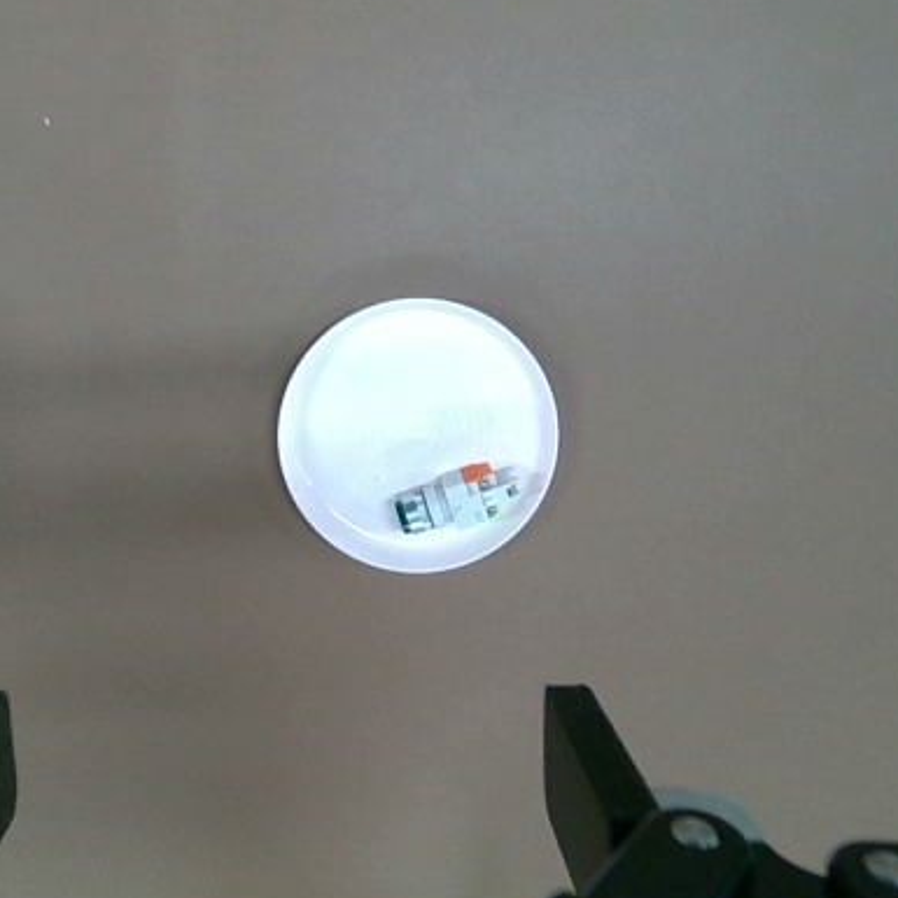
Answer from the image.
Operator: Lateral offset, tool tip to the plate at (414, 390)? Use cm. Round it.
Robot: right 7 cm
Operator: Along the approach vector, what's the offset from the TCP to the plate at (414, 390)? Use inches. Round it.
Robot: approximately 17 in
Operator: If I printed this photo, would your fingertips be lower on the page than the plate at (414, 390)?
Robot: yes
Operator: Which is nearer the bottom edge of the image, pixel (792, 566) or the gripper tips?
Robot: the gripper tips
